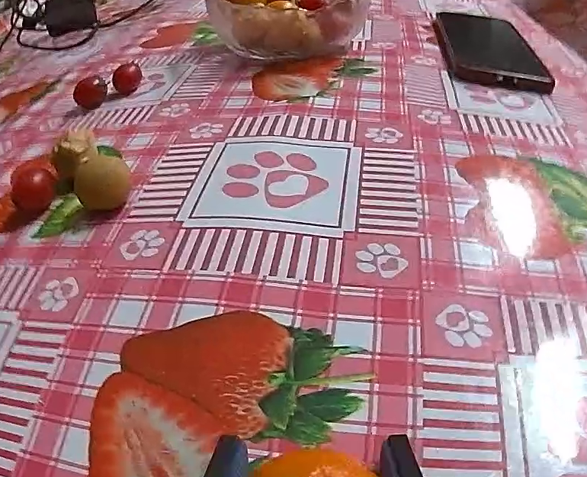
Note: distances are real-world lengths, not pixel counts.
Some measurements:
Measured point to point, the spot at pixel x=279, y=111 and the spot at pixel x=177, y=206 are 3.7 inches apart.
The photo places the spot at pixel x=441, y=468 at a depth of 4.5 inches.
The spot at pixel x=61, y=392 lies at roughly 5.4 inches from the camera.
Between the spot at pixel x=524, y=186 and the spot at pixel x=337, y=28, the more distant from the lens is the spot at pixel x=337, y=28.
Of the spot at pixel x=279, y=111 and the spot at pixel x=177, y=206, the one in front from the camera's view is the spot at pixel x=177, y=206.
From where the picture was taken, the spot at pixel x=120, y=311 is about 6.4 inches away.
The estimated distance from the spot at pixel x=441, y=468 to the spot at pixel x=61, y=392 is 4.8 inches.
